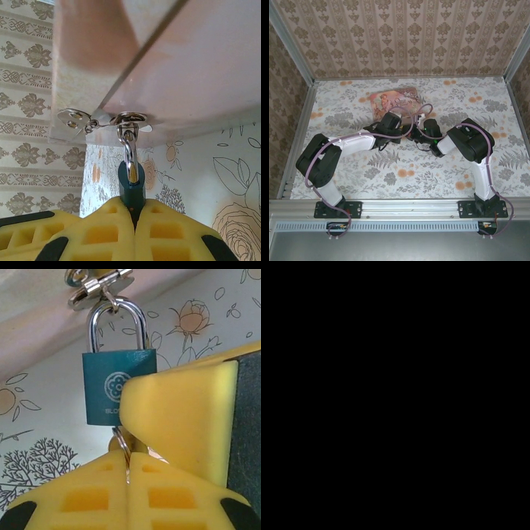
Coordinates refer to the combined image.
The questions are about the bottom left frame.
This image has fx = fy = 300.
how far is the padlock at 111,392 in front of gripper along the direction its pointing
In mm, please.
12 millimetres
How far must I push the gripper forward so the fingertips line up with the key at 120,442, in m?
0.005 metres
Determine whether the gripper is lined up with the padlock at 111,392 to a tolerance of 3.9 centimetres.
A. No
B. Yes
B
